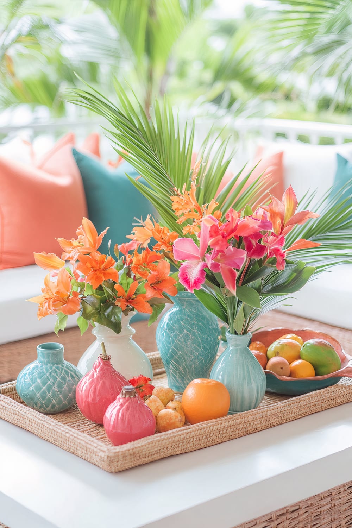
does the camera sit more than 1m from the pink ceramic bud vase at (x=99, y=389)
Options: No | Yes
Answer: Yes
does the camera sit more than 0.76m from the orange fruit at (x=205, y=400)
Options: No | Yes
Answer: Yes
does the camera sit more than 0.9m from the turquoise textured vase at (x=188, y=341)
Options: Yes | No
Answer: Yes
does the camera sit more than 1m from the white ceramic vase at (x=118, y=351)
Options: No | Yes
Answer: Yes
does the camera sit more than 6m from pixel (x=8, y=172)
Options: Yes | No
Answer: No
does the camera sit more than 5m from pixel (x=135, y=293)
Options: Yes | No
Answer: No
